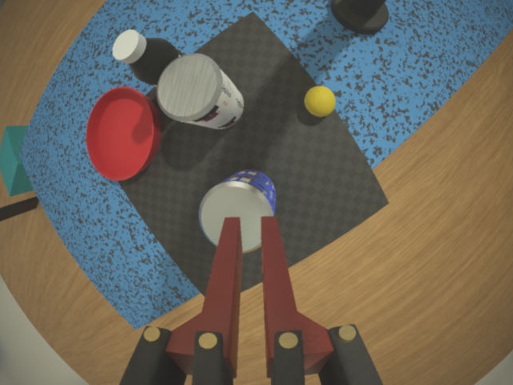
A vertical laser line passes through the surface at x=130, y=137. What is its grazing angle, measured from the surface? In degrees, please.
90°
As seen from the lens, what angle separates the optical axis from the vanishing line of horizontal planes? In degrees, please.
77°
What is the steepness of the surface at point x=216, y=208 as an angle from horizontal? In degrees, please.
0°
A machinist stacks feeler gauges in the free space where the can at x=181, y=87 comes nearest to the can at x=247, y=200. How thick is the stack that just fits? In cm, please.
6.2 cm
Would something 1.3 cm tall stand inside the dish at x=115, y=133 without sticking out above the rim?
Yes
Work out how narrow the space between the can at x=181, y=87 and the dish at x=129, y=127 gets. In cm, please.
6.1 cm
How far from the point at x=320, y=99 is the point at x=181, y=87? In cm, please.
15.7 cm
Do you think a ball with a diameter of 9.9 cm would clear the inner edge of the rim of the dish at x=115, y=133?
Yes
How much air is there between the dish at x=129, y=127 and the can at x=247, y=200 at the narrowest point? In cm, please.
11.8 cm
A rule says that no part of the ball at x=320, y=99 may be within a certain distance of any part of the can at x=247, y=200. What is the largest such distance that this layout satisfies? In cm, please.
10.2 cm
